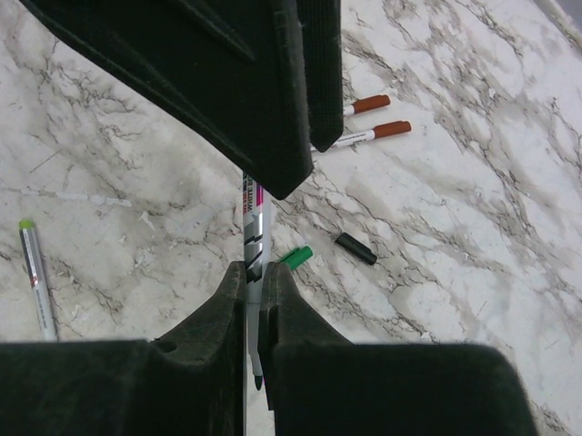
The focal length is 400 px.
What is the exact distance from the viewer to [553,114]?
461 mm

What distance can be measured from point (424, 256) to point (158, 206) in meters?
0.254

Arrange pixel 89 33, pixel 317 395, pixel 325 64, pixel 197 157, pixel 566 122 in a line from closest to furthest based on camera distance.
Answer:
1. pixel 317 395
2. pixel 89 33
3. pixel 325 64
4. pixel 197 157
5. pixel 566 122

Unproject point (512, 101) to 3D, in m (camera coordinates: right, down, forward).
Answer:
(0.251, -0.133, 0.453)

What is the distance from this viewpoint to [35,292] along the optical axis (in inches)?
11.82

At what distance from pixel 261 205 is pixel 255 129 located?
0.041 meters

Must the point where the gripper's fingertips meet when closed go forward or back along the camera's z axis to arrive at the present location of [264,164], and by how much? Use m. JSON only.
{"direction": "back", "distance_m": 0.044}

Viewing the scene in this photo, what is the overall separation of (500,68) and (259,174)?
1.514ft

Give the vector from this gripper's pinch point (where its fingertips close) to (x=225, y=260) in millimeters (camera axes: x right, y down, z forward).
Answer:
(-47, 18, 196)

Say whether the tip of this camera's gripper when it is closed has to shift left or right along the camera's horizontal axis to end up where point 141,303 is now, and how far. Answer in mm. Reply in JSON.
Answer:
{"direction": "left", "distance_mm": 113}

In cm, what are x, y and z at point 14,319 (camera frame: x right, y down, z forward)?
(-21.8, 8.0, 30.0)

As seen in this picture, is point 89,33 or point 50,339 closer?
point 89,33

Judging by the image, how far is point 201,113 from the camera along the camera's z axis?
102 millimetres

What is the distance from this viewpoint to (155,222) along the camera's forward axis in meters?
0.339

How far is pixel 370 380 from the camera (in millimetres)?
32

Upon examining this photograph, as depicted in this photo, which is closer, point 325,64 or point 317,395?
point 317,395

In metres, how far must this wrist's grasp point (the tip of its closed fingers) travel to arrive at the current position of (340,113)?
0.065

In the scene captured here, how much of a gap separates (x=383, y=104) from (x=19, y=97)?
1.116 ft

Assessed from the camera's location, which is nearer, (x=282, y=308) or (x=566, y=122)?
(x=282, y=308)

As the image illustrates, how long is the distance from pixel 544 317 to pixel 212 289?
0.331 m

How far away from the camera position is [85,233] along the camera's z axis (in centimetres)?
32.5

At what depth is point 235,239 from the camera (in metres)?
0.351

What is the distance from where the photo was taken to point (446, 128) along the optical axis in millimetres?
425

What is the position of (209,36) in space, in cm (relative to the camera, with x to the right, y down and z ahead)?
(-2.0, -4.3, 9.4)

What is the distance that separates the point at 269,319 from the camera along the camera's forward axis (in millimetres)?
90

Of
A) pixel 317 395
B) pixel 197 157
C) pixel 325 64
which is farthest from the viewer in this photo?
pixel 197 157

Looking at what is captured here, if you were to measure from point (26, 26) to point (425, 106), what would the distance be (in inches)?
15.63
